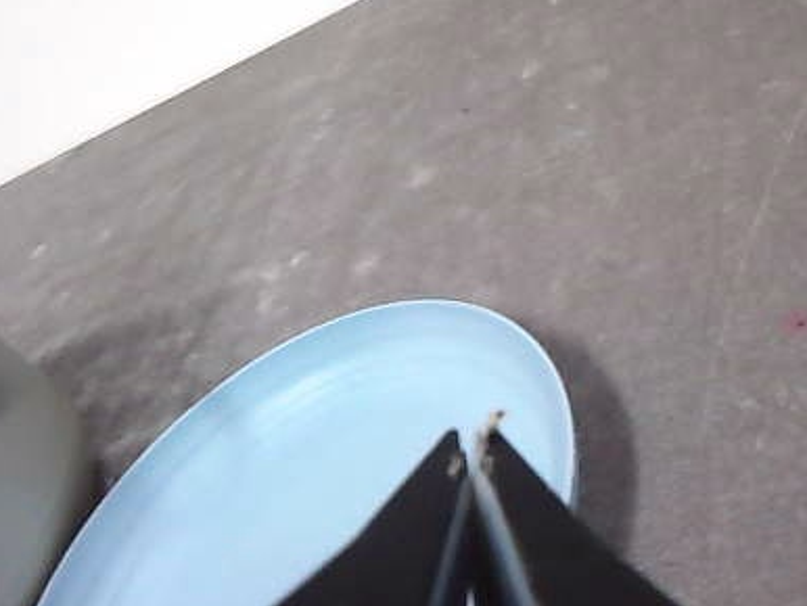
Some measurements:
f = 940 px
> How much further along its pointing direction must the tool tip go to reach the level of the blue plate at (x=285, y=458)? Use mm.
around 188 millimeters
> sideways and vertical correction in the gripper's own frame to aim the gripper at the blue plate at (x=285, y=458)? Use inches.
left 2.7 inches, down 4.7 inches
